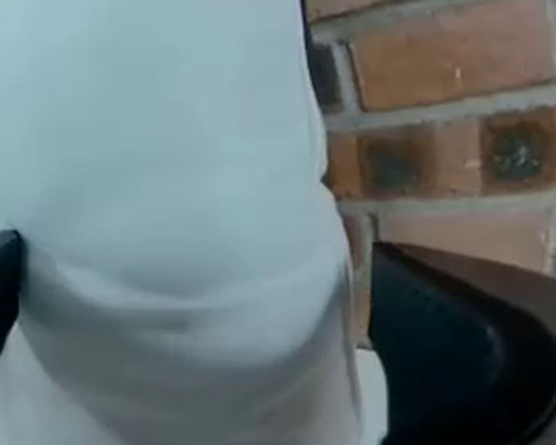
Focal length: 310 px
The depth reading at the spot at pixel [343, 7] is 0.157 m.
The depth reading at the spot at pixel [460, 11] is 0.137 m.
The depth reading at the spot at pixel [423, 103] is 0.173 m.
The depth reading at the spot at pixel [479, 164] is 0.179 m.
